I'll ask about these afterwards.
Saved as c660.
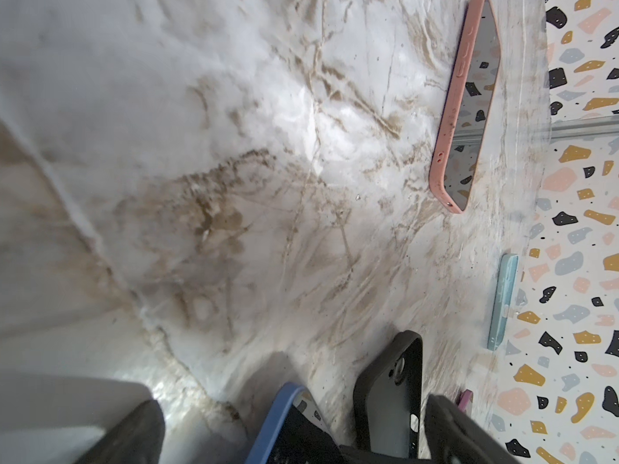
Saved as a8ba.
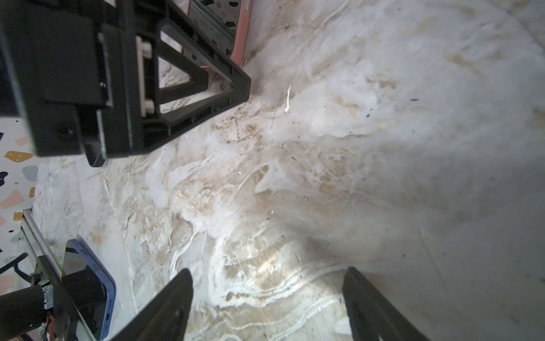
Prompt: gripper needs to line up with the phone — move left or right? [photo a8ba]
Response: Left

